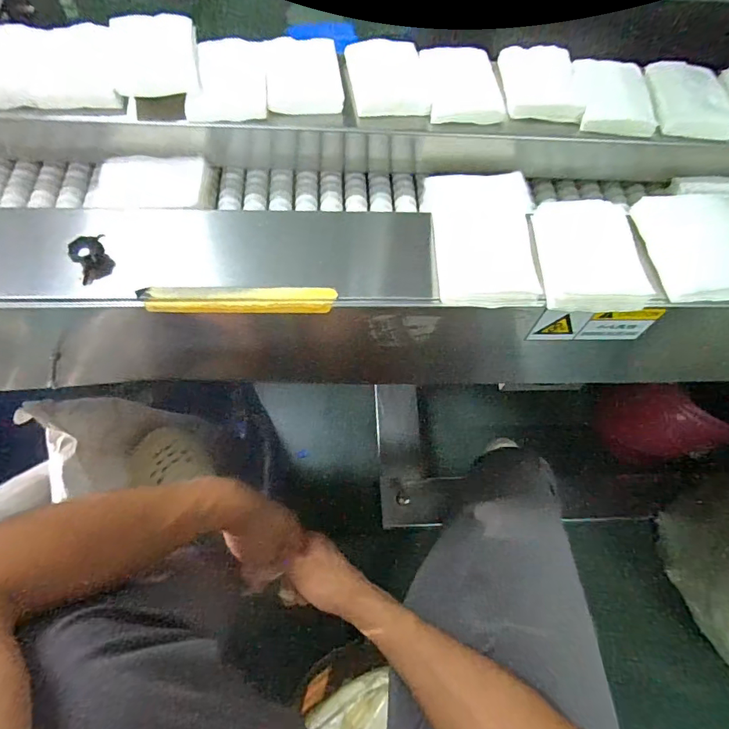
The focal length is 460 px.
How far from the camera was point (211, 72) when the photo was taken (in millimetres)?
439

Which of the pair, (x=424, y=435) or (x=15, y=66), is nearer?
(x=15, y=66)

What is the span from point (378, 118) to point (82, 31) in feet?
0.989

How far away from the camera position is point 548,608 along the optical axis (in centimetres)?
49.0

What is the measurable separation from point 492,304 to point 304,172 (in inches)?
11.16

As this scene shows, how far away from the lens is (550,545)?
52.2 centimetres

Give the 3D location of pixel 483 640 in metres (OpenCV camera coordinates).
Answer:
(0.126, 0.292, 0.487)

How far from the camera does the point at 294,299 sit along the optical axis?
35.5 cm

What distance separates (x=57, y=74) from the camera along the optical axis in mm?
436

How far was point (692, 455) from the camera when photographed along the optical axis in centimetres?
93.4

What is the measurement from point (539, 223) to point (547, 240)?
0.77 inches

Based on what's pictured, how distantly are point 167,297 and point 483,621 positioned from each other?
455 millimetres

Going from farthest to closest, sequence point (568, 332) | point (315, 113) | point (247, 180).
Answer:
point (247, 180) → point (315, 113) → point (568, 332)

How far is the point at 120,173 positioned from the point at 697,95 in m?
0.590

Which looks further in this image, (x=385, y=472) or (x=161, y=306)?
(x=385, y=472)

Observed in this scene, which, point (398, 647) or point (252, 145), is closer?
point (398, 647)

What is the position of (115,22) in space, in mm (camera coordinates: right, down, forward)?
(-238, -326, 439)

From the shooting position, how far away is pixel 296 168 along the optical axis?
515 millimetres

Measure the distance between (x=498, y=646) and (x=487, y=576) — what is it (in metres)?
0.066

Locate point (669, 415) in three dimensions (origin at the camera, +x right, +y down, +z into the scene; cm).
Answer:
(65.0, 10.8, 97.8)

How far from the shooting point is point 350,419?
118.4cm

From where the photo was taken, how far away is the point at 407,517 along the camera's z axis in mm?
1028

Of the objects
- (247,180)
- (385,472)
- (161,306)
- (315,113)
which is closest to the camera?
(161,306)
